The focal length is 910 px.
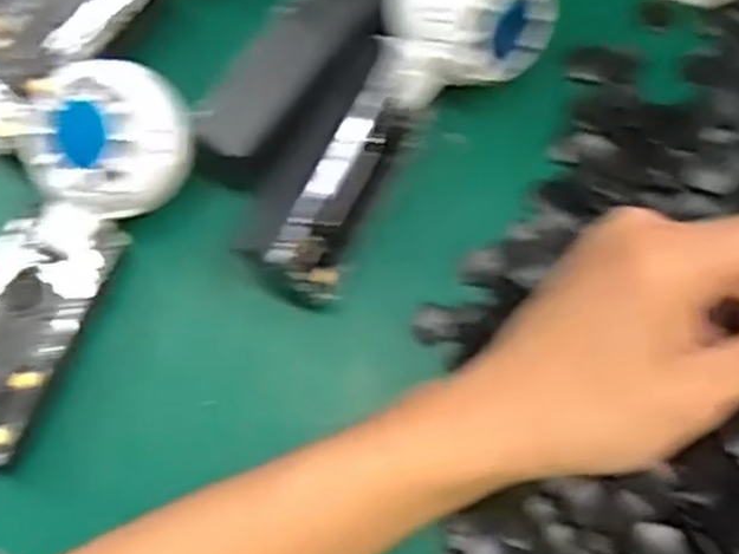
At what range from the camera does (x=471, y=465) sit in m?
0.306

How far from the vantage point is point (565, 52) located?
433 millimetres

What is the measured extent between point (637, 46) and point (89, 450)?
301 mm

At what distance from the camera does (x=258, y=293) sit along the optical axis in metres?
0.388

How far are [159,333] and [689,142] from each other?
0.242 metres

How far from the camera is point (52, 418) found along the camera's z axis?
0.374 m

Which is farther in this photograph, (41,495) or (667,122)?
(667,122)

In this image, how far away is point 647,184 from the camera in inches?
15.65

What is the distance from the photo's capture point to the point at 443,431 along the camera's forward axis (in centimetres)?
30.7

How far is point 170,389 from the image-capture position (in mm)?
381

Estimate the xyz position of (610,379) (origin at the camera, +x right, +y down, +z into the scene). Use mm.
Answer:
(75, 32, 288)

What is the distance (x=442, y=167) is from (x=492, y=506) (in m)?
0.148

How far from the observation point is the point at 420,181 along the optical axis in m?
0.403

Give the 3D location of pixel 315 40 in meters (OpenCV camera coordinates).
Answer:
(-0.023, -0.096, 0.376)

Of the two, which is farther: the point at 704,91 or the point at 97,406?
the point at 704,91

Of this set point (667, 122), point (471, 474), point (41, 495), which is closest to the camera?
point (471, 474)

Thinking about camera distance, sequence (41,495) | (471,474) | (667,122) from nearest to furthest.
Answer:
1. (471,474)
2. (41,495)
3. (667,122)

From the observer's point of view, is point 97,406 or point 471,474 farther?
point 97,406

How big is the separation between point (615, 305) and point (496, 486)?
74 mm

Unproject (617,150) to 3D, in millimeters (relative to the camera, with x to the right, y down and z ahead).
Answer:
(105, -54, 401)

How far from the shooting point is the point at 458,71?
39.2 cm

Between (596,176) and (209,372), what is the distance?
0.612ft

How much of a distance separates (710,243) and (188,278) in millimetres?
209
